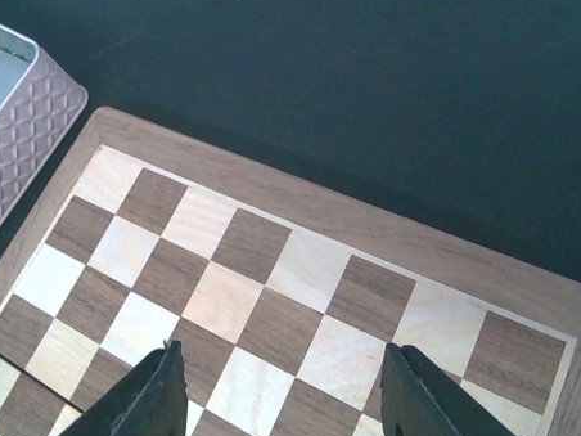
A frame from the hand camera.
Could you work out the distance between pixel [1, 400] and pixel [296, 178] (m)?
0.180 m

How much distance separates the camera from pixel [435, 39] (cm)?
28.9 cm

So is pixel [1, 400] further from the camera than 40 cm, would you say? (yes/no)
no

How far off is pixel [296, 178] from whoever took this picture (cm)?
25.0 cm

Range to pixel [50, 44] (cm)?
35.1 cm

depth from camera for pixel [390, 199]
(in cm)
26.2 cm

